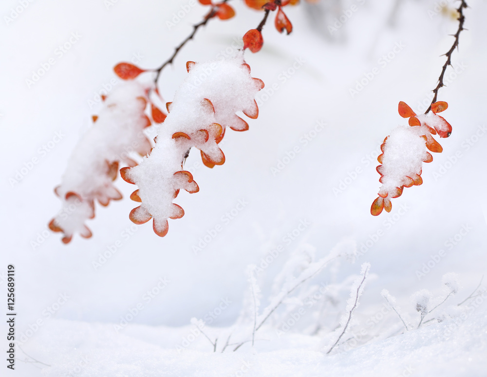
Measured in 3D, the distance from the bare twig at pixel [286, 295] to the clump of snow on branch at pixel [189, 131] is 15 centimeters.
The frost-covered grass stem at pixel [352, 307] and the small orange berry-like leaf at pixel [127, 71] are 20 centimeters apart.
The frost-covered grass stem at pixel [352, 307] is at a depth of 24 centimeters.
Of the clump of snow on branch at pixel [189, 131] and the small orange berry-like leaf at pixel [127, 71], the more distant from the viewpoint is the small orange berry-like leaf.
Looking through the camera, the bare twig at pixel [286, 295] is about 28 centimeters away.
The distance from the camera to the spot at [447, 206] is 29 centimeters.
